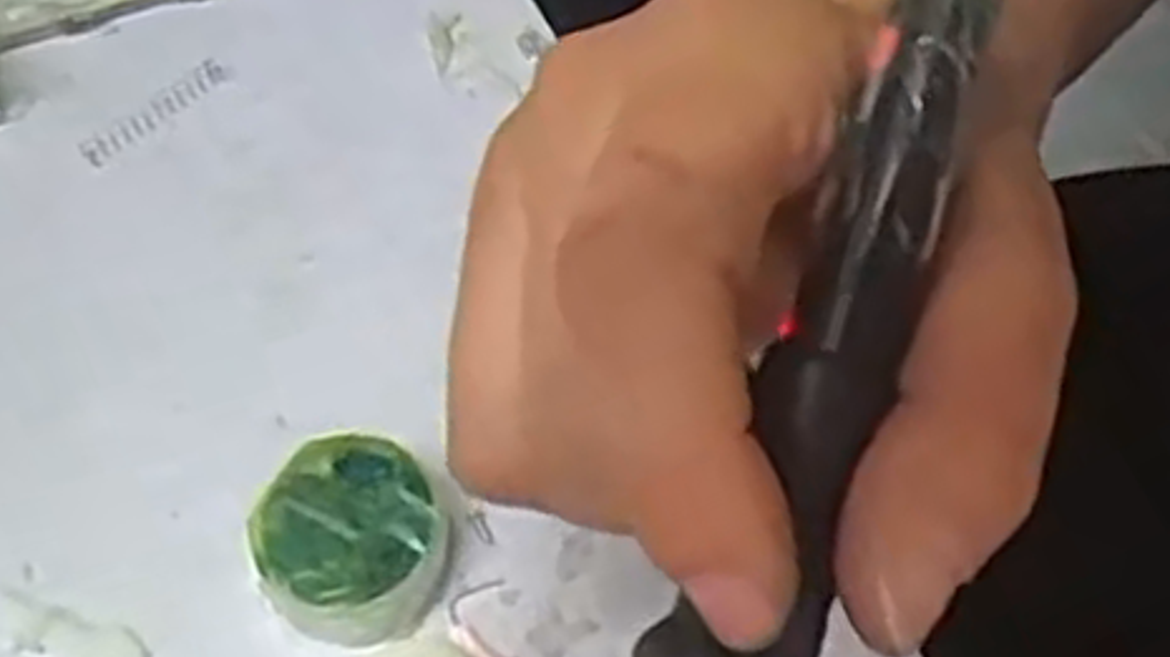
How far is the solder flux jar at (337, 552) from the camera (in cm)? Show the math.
Edge pixels: (348, 430), (348, 647)
True size ≈ 3.8 cm
Size in the image = 647 - 430 = 217 px
Focal length ≈ 1560 px
Depth = focal length × true size / size in the image = 1560 × 3.8 / 217 = 27.3 cm
